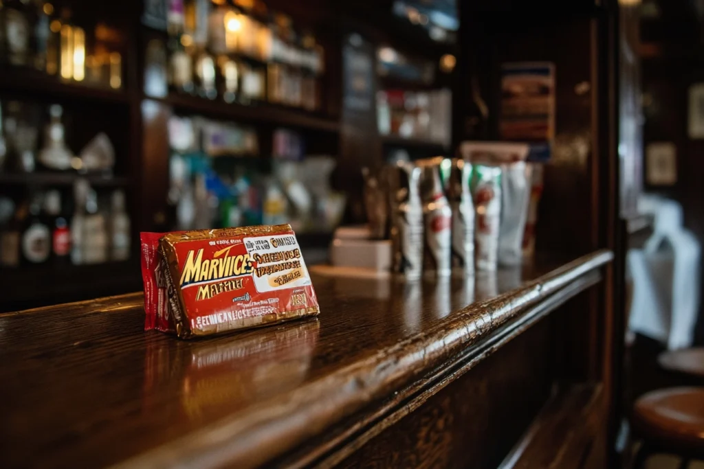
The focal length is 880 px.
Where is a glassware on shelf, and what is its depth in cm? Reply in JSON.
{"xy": [56, 143], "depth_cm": 267.8}
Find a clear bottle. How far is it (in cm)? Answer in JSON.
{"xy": [78, 221], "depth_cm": 271.1}
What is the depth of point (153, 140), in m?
2.81
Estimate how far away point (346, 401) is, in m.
1.08
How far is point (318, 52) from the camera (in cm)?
366.3
